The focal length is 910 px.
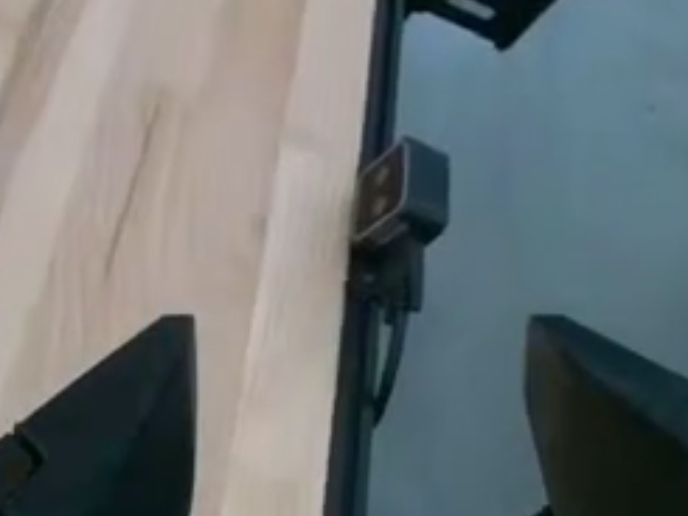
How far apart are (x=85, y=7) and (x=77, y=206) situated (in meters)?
0.120

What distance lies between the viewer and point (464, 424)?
5.241ft

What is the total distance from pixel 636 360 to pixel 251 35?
437 millimetres

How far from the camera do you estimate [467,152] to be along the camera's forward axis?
1.929 meters

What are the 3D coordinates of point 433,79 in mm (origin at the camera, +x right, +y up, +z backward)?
(194, 395, -1997)

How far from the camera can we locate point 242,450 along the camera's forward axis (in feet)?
1.271

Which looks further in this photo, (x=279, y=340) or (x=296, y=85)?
(x=296, y=85)

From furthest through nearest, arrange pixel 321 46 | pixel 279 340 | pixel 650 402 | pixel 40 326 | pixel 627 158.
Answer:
pixel 627 158 → pixel 321 46 → pixel 279 340 → pixel 40 326 → pixel 650 402

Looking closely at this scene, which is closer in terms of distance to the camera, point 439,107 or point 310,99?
point 310,99

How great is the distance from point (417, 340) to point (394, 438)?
0.194 meters

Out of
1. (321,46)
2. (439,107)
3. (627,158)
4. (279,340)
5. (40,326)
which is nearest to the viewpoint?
(40,326)

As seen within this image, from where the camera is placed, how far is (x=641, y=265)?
204.1 cm

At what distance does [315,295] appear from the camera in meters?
0.441

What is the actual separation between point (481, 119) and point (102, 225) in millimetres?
1682

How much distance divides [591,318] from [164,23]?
154.0 cm

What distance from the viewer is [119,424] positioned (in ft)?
0.248

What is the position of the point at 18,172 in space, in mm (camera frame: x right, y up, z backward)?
(-145, 38, -393)

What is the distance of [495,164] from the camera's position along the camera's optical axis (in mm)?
1955

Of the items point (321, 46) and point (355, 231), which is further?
point (321, 46)

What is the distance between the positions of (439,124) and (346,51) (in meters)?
1.420

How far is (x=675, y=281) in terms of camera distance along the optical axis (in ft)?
6.794

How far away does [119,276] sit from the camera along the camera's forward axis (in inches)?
15.53

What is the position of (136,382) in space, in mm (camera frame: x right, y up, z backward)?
(-20, -12, -85)
